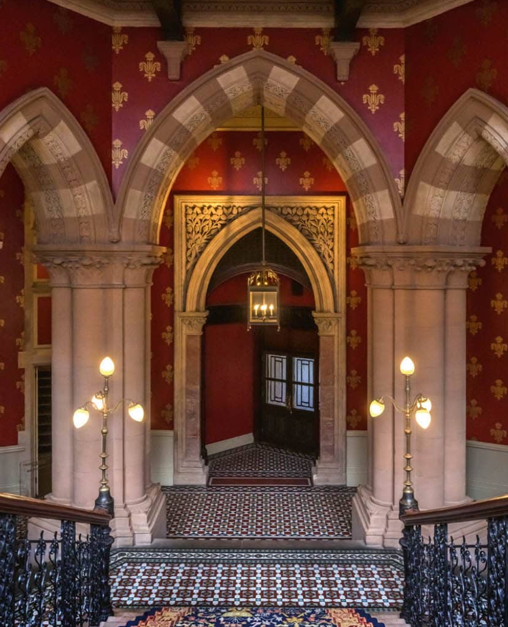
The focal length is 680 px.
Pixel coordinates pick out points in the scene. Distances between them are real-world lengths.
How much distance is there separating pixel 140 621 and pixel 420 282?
13.0 feet

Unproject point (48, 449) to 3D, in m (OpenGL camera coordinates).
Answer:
(-2.78, -1.83, -9.17)

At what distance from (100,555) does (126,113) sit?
4.18m

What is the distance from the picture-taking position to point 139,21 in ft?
21.8

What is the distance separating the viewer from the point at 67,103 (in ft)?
20.4

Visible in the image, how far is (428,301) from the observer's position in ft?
21.9

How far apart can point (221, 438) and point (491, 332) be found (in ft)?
16.7

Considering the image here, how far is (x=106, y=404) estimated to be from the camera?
597cm

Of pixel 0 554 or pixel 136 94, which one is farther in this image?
pixel 136 94

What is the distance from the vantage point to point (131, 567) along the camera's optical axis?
650 centimetres

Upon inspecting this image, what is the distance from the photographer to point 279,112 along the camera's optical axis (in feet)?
24.1

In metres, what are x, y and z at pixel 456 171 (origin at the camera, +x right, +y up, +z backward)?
(1.93, 1.35, -6.43)

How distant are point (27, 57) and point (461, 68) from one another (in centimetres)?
376

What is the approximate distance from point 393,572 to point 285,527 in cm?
177

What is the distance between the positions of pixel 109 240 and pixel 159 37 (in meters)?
2.06

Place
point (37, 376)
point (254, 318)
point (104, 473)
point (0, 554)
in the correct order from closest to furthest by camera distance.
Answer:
point (0, 554), point (104, 473), point (254, 318), point (37, 376)

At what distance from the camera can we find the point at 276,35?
6724mm

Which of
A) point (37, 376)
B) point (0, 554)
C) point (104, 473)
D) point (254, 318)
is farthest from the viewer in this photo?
point (37, 376)

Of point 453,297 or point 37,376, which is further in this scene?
point 37,376

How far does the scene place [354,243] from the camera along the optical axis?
9.55m

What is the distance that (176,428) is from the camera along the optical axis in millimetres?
9630

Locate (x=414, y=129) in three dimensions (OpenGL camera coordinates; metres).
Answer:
(1.57, 1.80, -6.63)
